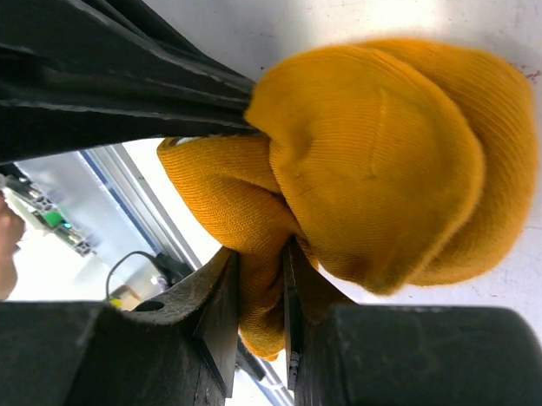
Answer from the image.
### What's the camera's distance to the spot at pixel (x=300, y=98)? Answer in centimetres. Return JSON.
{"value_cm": 8.9}

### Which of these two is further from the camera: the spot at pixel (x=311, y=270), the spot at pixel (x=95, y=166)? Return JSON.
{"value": "spot at pixel (x=95, y=166)"}

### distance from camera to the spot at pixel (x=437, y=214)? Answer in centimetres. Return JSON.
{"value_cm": 7.6}

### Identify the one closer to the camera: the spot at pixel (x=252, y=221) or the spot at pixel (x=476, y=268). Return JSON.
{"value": "spot at pixel (x=476, y=268)"}

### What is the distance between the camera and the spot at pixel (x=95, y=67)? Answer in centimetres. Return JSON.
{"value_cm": 7.2}

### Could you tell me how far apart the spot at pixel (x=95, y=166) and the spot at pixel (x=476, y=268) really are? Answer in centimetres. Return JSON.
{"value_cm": 29.6}

